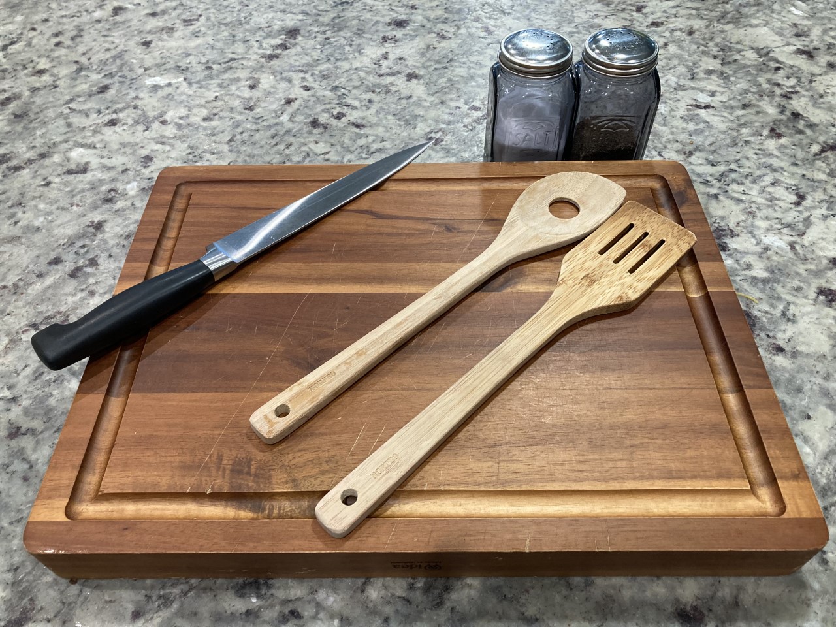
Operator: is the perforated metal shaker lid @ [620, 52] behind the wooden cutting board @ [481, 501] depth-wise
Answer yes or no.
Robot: Yes
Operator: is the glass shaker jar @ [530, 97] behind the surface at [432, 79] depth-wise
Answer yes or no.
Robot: No
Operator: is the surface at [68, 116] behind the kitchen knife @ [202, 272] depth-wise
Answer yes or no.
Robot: Yes
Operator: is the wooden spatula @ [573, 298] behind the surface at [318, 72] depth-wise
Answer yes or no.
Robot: No
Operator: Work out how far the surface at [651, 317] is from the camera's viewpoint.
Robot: 0.584 meters
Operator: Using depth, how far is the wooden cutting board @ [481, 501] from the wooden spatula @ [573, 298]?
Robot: 0.158 meters
